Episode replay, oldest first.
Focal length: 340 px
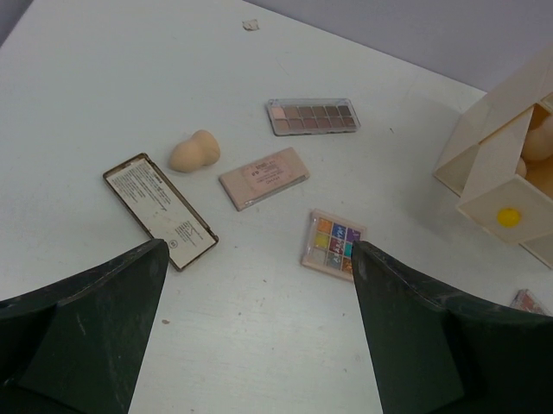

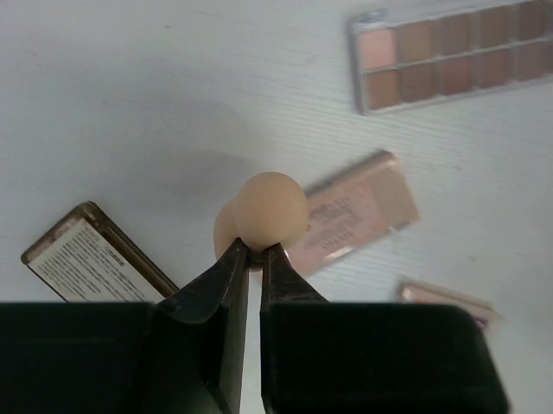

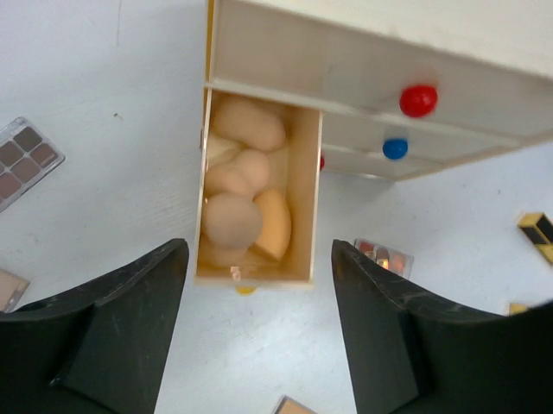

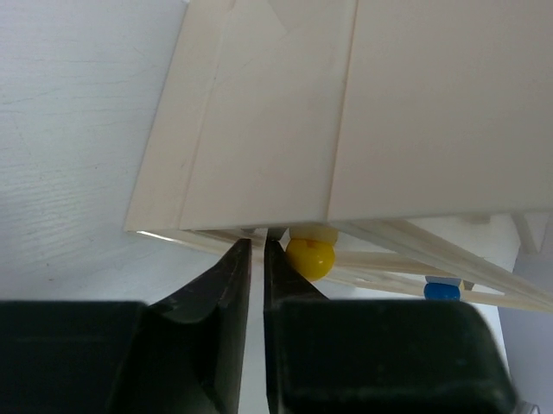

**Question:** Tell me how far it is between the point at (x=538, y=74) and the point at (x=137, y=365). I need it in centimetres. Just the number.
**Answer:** 8.6

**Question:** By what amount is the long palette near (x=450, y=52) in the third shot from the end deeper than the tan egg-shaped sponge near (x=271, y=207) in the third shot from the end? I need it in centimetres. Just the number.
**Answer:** 5.1

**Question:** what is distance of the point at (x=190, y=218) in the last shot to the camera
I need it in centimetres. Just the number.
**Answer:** 14.3

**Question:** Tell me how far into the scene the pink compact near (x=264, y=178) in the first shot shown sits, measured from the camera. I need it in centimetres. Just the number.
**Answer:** 39.8

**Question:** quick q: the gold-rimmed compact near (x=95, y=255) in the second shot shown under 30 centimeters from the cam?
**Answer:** Yep

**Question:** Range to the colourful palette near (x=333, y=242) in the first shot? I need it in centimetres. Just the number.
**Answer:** 39.7

